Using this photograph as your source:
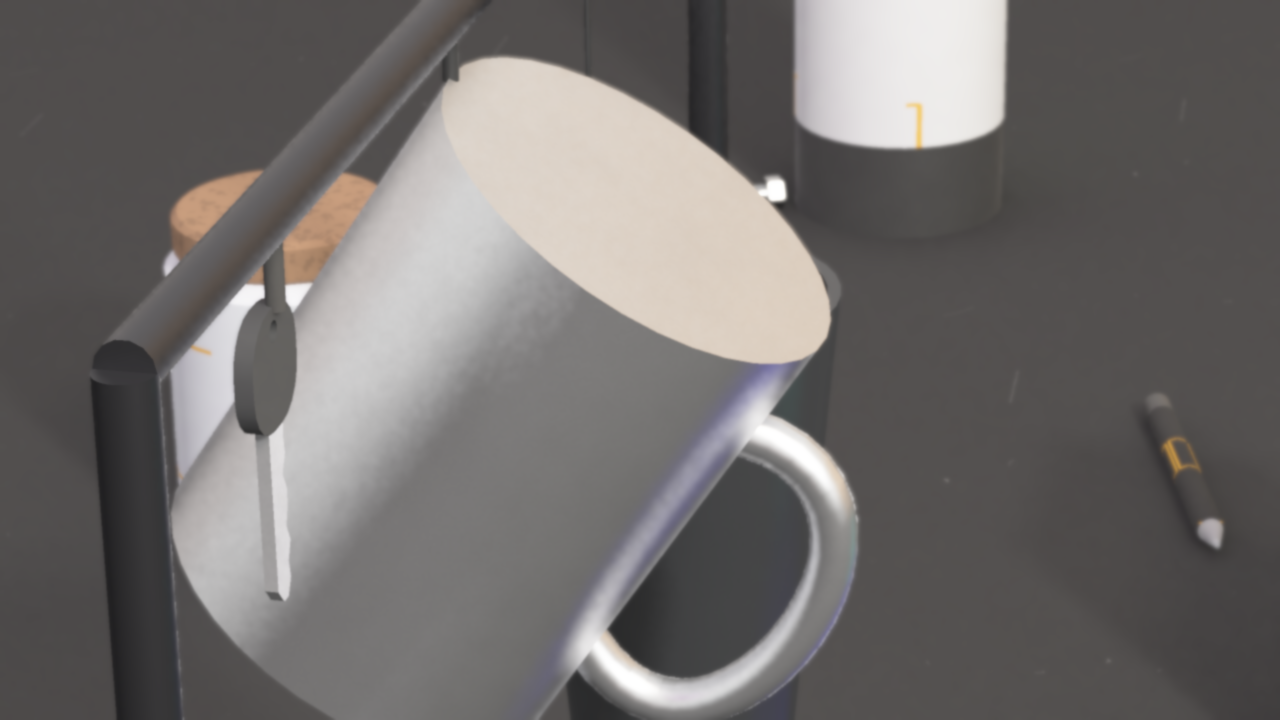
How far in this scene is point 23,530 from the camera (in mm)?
1325

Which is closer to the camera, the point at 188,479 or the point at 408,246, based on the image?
the point at 408,246

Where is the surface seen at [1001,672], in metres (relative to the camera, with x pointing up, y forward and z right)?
(-0.101, 1.217, 0.116)

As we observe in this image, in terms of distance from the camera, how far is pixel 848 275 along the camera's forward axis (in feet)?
5.043

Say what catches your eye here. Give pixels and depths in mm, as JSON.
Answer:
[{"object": "mug", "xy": [523, 417], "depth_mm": 707}]

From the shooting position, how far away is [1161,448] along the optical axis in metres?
1.362

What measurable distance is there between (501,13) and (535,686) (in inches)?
44.81

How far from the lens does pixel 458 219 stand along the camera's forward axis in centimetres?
70.4

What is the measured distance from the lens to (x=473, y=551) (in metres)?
0.722

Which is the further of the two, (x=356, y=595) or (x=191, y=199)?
(x=191, y=199)

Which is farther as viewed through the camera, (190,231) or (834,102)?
(834,102)

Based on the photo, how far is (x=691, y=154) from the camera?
76.6 centimetres

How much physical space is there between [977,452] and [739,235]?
2.089 feet

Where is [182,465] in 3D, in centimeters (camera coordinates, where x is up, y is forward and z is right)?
(-3.6, 128.0, -15.5)

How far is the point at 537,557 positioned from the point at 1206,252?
0.872 m

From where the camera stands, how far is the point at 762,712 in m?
0.850

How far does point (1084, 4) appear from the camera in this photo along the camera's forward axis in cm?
186.6

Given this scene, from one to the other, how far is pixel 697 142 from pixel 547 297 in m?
0.088
